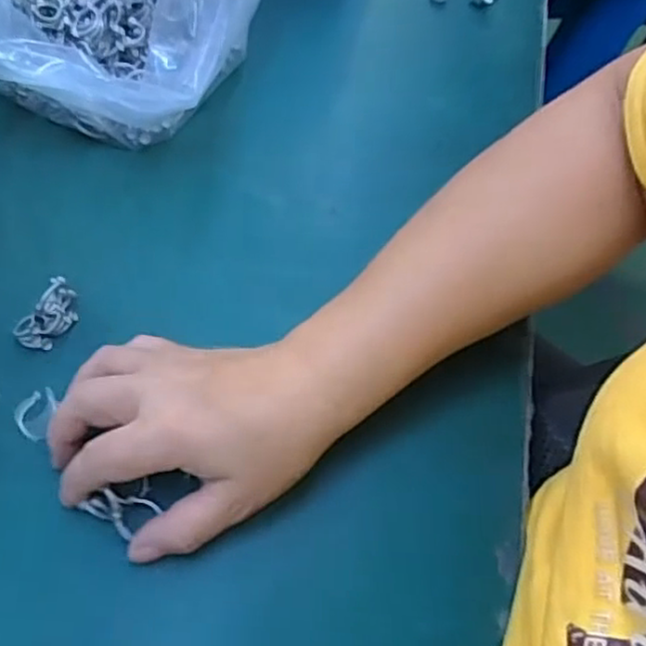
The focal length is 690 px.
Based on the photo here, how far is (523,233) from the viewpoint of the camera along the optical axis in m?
0.320

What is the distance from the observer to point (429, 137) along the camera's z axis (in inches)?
18.42

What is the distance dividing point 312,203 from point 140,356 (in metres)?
0.157

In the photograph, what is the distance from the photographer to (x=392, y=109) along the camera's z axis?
47.7 centimetres

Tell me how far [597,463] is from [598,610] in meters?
0.047

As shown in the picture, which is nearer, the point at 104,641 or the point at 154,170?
the point at 104,641

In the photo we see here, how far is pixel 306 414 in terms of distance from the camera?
1.006 ft

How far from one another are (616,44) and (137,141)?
0.813m

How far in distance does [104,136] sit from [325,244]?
16.3 centimetres

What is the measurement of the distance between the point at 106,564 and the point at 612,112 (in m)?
0.297

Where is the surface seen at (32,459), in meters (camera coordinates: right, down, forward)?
(-0.149, 0.069, 0.323)

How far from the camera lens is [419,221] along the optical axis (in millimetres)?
341

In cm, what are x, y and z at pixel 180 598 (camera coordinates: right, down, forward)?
(-6.8, 12.6, 30.7)

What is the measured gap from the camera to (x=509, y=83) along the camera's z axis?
19.56 inches

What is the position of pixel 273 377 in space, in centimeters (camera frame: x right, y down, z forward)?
(-2.6, 2.5, 31.0)

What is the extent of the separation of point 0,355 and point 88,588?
138 mm

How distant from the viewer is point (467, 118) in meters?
0.478

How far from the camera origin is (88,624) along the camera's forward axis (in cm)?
30.0

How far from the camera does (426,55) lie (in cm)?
50.4
